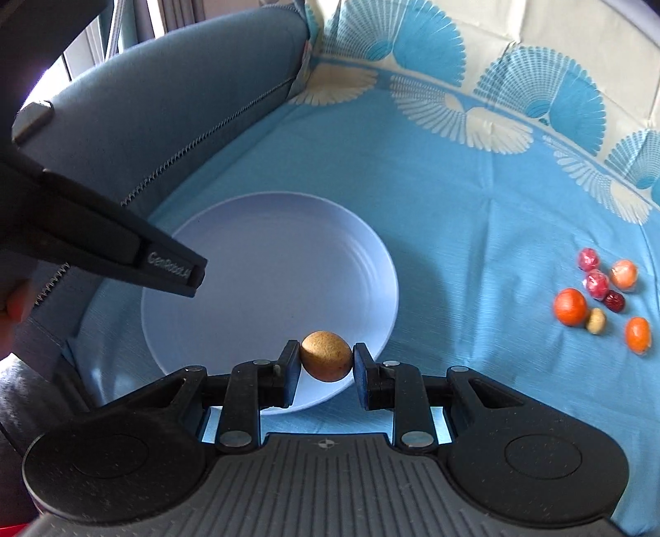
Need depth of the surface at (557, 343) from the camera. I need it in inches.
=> Estimated at 8.8 inches.
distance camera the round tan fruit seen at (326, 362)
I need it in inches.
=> Approximately 5.2 inches.
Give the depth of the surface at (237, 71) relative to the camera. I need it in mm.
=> The depth is 346 millimetres.
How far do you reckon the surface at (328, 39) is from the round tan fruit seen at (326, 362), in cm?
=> That's roughly 56.9 centimetres.
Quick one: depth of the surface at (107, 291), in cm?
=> 23.0 centimetres, roughly.
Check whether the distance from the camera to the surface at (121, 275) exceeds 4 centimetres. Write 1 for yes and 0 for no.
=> 1
